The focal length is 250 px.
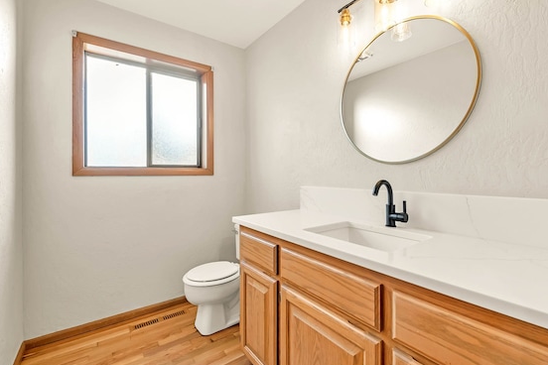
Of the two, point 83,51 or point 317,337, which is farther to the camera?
point 83,51

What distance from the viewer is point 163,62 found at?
7.37 ft

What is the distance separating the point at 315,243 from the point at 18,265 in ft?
6.35

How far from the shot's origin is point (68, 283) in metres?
1.90

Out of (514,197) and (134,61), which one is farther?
(134,61)

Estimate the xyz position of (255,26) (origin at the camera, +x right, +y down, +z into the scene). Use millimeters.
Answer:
(-157, -1372, 2216)

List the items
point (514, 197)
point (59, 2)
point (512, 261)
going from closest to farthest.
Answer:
point (512, 261), point (514, 197), point (59, 2)

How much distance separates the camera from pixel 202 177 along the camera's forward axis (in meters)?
2.43

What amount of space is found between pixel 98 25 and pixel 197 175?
1.35 meters

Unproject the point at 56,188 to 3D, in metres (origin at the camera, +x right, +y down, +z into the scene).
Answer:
(-1.52, 0.04, 1.85)

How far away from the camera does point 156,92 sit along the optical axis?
235 centimetres

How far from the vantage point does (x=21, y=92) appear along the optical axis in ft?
5.60

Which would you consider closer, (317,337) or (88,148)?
(317,337)

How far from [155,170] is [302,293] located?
5.57ft

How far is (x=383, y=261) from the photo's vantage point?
0.75 metres

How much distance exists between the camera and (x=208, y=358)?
1.63 m

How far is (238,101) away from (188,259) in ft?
5.28

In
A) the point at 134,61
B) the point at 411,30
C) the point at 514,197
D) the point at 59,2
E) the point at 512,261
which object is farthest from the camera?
the point at 134,61

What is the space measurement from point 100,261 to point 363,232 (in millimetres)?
1954

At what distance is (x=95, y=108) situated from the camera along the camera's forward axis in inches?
82.4

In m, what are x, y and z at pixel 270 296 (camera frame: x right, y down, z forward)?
(-0.01, 0.55, 1.24)

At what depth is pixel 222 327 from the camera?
1.93 meters

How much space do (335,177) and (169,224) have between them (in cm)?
151
